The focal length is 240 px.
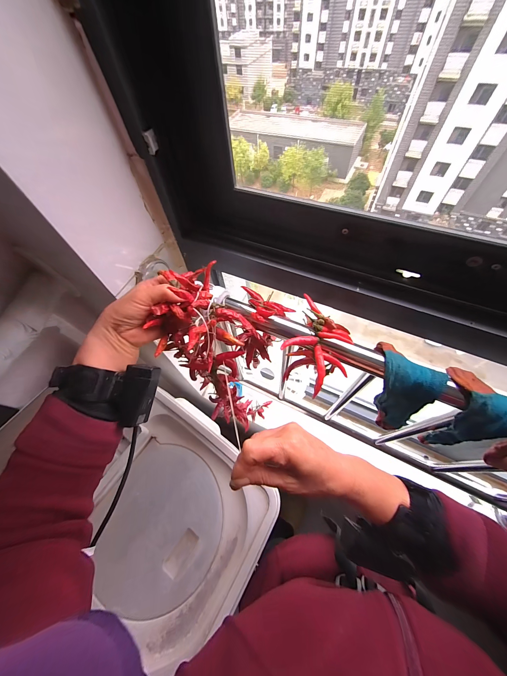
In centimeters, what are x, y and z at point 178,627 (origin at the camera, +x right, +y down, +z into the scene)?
(-12.0, 46.3, 37.7)

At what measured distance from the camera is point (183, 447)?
502 mm

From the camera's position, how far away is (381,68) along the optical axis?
0.229 m

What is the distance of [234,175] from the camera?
0.338 meters

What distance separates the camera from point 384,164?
0.265 m

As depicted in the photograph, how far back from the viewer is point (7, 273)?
35.8 centimetres

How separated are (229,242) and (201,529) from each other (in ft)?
1.701

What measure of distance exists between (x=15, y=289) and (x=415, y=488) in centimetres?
59.7

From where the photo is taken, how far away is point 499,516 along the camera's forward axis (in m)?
0.579

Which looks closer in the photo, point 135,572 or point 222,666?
point 222,666

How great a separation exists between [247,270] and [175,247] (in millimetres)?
135

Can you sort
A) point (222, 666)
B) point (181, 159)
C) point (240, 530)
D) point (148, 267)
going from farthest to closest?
point (240, 530) > point (148, 267) > point (181, 159) > point (222, 666)

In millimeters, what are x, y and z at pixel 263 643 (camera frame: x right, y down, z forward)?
(8, 236, 182)

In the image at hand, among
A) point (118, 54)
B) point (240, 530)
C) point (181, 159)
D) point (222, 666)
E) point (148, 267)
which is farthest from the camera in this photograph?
point (240, 530)

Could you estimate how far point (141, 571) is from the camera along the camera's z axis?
402 millimetres

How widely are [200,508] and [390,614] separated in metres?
0.353

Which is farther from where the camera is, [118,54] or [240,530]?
[240,530]

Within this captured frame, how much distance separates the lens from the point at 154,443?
506mm

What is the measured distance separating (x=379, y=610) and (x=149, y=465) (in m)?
0.439

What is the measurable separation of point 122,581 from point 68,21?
2.329 ft

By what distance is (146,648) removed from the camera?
1.198 ft

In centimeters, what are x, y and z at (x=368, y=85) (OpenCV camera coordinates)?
(11.7, -25.9, 24.1)

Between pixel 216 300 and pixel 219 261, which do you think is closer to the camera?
pixel 216 300
